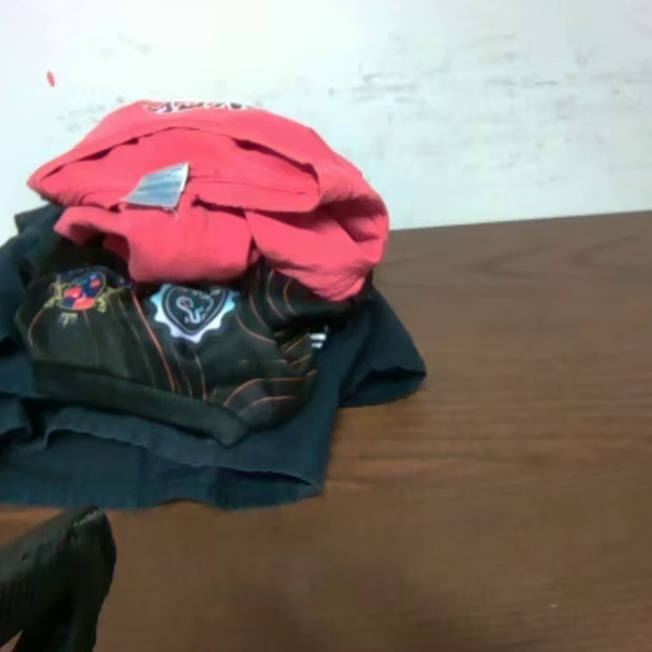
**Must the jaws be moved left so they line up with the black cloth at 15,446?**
yes

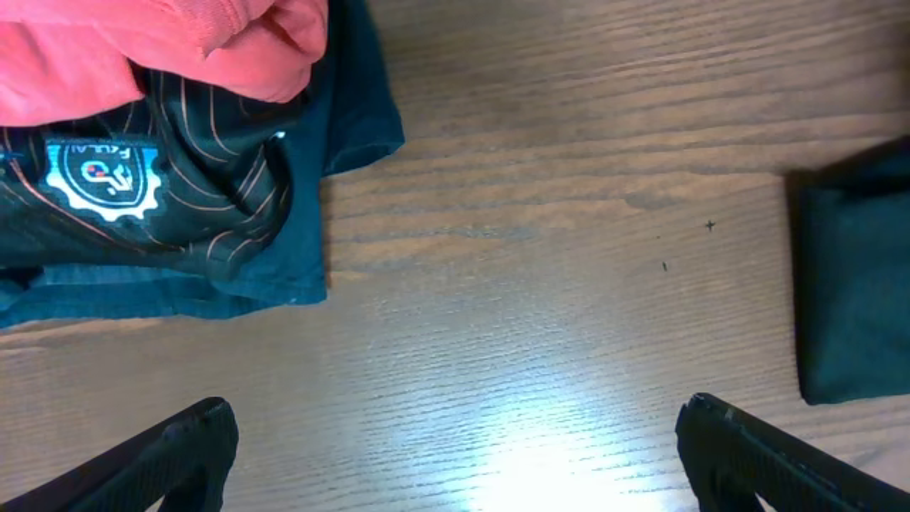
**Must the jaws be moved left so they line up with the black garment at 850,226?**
no

